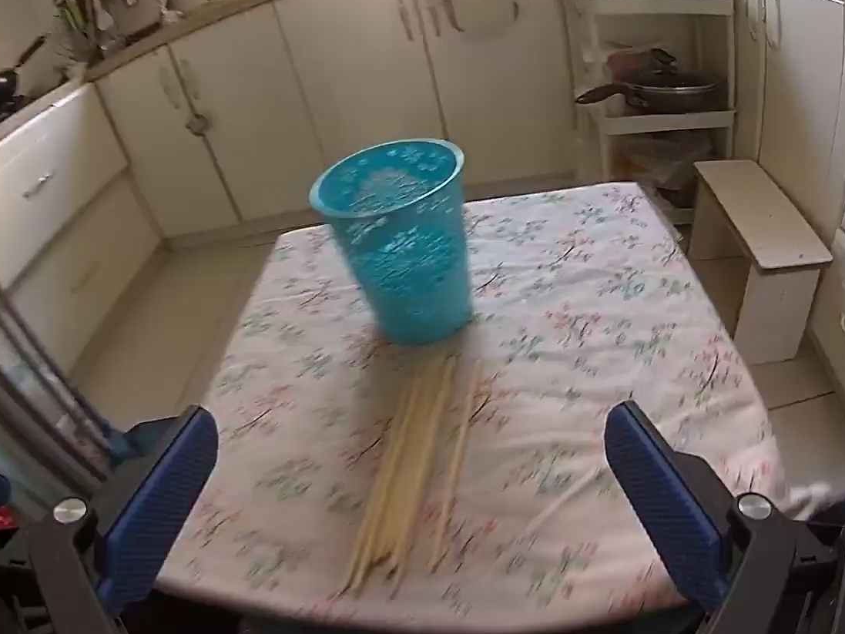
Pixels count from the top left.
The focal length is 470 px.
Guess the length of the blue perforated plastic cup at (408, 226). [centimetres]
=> 19.1 cm
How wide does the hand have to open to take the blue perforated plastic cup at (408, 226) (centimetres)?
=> 10.6 cm
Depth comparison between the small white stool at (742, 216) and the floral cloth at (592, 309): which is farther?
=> The small white stool
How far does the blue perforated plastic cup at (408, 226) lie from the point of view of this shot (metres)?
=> 0.360 m
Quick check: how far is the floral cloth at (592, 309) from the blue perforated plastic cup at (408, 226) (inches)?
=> 8.0 in
